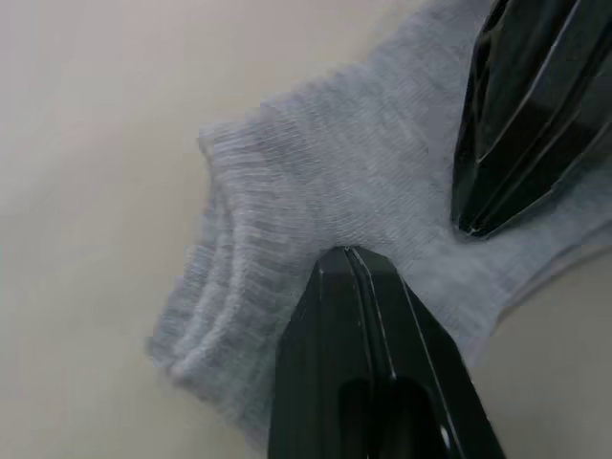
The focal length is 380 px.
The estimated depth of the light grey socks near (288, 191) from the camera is 0.091 meters.
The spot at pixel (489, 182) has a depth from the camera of 0.084 meters.
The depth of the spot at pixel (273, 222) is 0.086 meters.
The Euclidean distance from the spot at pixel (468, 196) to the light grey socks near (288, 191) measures 0.042 meters.
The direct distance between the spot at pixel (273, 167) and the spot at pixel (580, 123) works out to 0.065 meters.
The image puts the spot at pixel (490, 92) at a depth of 0.081 meters.
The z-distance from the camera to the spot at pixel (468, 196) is 0.088 meters.
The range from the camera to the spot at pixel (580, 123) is 0.073 meters.
